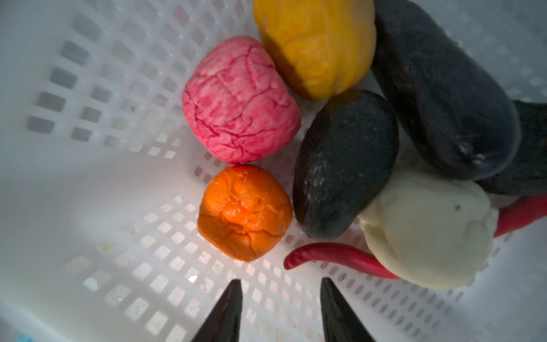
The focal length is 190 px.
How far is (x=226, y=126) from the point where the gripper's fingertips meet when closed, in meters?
0.081

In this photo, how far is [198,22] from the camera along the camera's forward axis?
10.5 centimetres

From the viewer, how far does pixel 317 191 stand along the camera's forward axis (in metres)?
0.111

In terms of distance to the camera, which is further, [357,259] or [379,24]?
[357,259]

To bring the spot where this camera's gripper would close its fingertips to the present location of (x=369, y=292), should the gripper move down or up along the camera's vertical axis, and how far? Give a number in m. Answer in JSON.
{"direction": "down", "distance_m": 0.048}

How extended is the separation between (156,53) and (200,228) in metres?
0.097

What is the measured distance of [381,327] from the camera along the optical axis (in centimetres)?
18.2

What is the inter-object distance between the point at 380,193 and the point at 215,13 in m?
0.142

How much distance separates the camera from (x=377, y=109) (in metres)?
0.107

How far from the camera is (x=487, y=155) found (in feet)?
0.303

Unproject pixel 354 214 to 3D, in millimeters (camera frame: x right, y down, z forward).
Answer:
(47, 21, 119)

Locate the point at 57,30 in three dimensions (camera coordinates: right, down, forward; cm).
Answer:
(-7.9, -5.0, 6.9)

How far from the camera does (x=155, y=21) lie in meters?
0.091

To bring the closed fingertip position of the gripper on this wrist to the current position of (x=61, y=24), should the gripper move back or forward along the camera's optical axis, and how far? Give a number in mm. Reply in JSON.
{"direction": "back", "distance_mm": 25}

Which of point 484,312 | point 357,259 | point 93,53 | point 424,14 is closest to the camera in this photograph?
point 93,53

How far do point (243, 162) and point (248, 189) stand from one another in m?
0.018

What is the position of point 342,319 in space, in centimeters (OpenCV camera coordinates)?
(2.2, 4.6, 6.8)

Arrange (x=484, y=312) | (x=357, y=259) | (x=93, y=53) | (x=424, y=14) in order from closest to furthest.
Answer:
(x=93, y=53)
(x=424, y=14)
(x=357, y=259)
(x=484, y=312)

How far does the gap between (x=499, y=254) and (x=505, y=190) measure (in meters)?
0.102

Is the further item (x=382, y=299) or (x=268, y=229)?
(x=382, y=299)

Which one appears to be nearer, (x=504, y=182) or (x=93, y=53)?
(x=93, y=53)

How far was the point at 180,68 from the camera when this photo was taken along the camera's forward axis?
0.368ft

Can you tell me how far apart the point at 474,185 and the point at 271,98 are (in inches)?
5.05

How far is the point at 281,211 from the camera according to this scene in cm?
12.7

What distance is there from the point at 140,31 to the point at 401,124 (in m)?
0.147

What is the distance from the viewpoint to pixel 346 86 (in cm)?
11.5

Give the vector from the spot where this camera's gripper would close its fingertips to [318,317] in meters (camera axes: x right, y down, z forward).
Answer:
(0.037, 0.065, 0.077)
